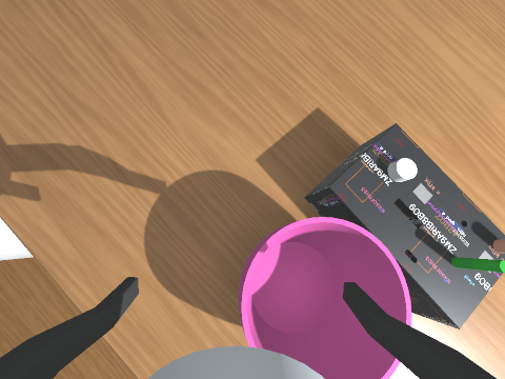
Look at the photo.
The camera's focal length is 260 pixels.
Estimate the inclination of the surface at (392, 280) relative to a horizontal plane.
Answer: 89°.
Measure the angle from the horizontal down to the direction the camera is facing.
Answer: 75°.
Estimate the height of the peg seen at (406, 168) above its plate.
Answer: 1.0 cm.
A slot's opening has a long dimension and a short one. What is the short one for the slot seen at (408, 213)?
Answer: 0.7 cm.
